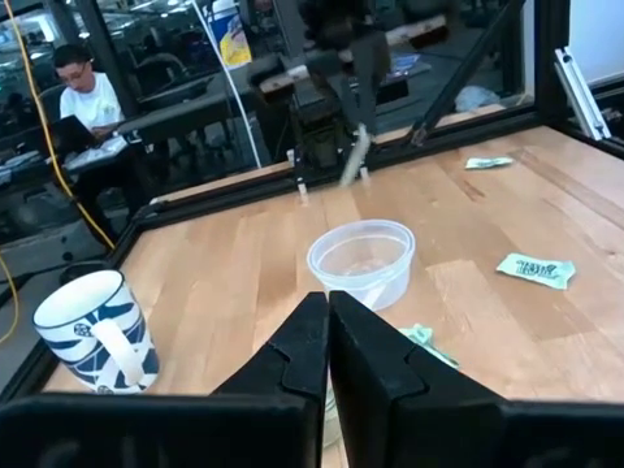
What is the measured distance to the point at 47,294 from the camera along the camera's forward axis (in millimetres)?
2513

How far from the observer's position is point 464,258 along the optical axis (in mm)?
449

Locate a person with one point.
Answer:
[79, 81]

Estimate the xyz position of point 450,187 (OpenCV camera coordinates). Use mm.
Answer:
(188, -63, 596)

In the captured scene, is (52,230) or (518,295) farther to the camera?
(52,230)

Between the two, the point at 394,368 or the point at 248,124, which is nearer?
the point at 394,368

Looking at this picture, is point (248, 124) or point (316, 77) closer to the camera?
point (316, 77)

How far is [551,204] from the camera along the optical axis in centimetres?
49.8

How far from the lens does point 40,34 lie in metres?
2.880

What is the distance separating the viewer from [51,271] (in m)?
2.801

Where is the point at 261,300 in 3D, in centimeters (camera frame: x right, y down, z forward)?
(-5.7, 7.5, 46.9)

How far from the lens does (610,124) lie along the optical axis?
69.3 centimetres

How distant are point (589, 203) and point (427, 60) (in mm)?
710

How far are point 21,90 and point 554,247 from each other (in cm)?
370.0

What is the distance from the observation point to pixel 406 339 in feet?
0.257

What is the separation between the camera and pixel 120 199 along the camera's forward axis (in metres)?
2.494

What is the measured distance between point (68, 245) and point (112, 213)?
2.942 ft

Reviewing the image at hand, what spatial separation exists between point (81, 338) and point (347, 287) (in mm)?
232
